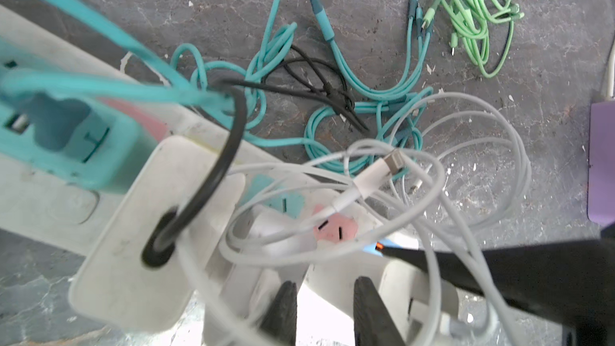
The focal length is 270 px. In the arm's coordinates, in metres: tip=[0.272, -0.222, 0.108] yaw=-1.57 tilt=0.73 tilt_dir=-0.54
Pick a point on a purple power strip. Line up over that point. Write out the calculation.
Purple power strip: at (612, 192)
Where the gripper would land: (262, 246)
Error right in the picture ≈ 0.438 m
Error up in the picture ≈ 0.027 m
Picture right, in the arm's axes = (cos(yaw), sin(yaw)) = (cos(-1.57), sin(-1.57)) = (0.001, -1.000)
Picture up, in the arm's axes = (-sin(yaw), cos(yaw)) = (1.000, 0.001)
Move = error right · picture right + error up · picture up = 0.438 · (0.001, -1.000) + 0.027 · (1.000, 0.001) = (0.027, -0.438) m
Target = tip + move = (0.272, -0.222) + (0.027, -0.438) = (0.299, -0.660) m
Length of the move = √(0.027² + (-0.438)²) = 0.439 m
Lined up to begin with (within 0.02 m)? 0.439 ≥ 0.02, so no
